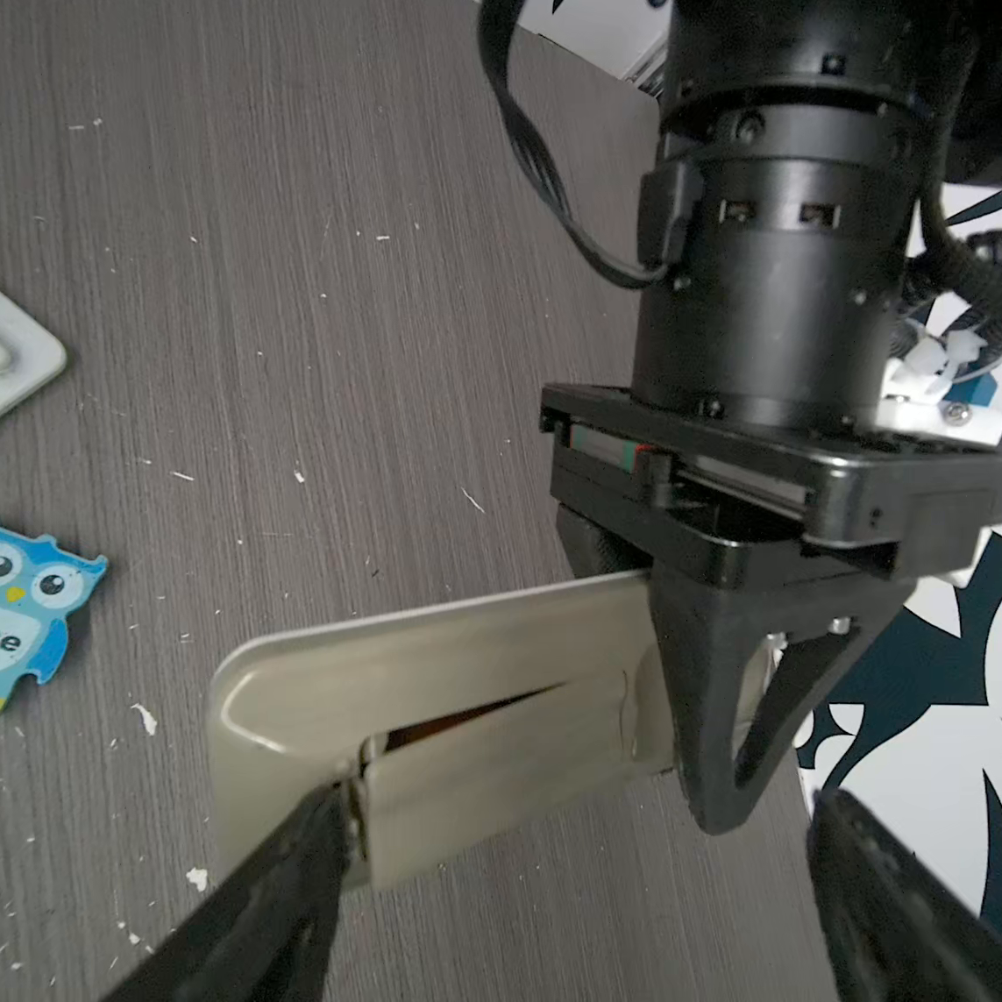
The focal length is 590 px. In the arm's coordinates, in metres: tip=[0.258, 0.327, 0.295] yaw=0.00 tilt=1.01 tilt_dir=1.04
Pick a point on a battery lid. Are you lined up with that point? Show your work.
Battery lid: at (509, 771)
Going straight down, the gripper lands at: (483, 799)
Error right in the picture ≈ 0.005 m
Error up in the picture ≈ 0.005 m
Picture right, in the arm's axes = (cos(yaw), sin(yaw)) = (cos(0.00), sin(0.00)) = (1.000, 0.000)
Picture up, in the arm's axes = (-sin(yaw), cos(yaw)) = (0.000, 1.000)
Move = error right × picture right + error up × picture up = 0.005 × (1.000, 0.000) + 0.005 × (0.000, 1.000) = (0.005, 0.005) m
Target = tip + move = (0.258, 0.327) + (0.005, 0.005) = (0.263, 0.332) m
Length of the move = √(0.005² + 0.005²) = 0.007 m
Lined up (within 0.02 m)? 0.007 < 0.02, so yes
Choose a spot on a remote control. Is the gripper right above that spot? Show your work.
Remote control: at (437, 678)
Going straight down, the gripper lands at: (483, 799)
Error right in the picture ≈ -0.014 m
Error up in the picture ≈ 0.021 m
Picture right, in the arm's axes = (cos(yaw), sin(yaw)) = (cos(0.00), sin(0.00)) = (1.000, 0.000)
Picture up, in the arm's axes = (-sin(yaw), cos(yaw)) = (0.000, 1.000)
Move = error right × picture right + error up × picture up = -0.014 × (1.000, 0.000) + 0.021 × (0.000, 1.000) = (-0.014, 0.021) m
Target = tip + move = (0.258, 0.327) + (-0.014, 0.021) = (0.244, 0.348) m
Length of the move = √((-0.014)² + 0.021²) = 0.025 m
Lined up (within 0.02 m)? 0.025 ≥ 0.02, so no
